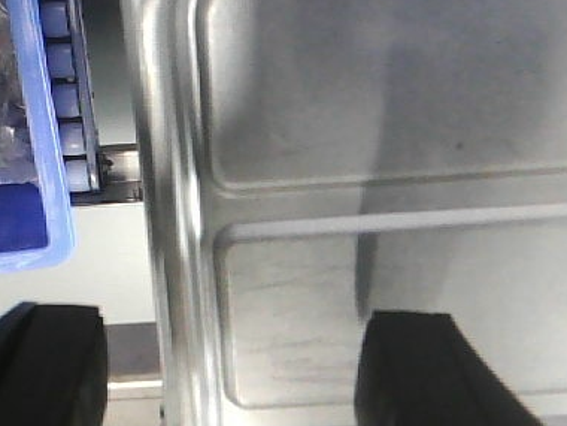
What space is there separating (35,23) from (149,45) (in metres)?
0.461

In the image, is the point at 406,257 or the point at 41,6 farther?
the point at 41,6

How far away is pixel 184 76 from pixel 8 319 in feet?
0.150

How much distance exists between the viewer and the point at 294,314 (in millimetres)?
130

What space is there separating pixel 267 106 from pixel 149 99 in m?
0.019

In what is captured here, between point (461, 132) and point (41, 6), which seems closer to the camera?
point (461, 132)

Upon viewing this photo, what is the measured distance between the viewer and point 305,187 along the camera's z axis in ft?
0.398

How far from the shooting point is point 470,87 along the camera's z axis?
11.7 centimetres

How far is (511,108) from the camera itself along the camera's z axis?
4.67 inches

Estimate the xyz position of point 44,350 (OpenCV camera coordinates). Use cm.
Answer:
(-3.5, 2.0, 10.5)

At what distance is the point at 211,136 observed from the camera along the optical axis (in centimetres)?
11.7

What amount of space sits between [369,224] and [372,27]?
0.032 metres

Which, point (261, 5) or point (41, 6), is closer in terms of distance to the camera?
point (261, 5)

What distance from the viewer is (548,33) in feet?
0.375

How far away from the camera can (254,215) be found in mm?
123

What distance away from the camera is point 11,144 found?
62.1cm

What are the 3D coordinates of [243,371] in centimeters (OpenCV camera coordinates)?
(-0.7, 2.9, 13.3)

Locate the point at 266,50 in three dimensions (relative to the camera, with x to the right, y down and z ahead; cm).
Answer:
(-0.3, -2.5, 11.2)

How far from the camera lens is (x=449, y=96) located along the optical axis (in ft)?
0.385

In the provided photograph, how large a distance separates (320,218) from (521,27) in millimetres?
43
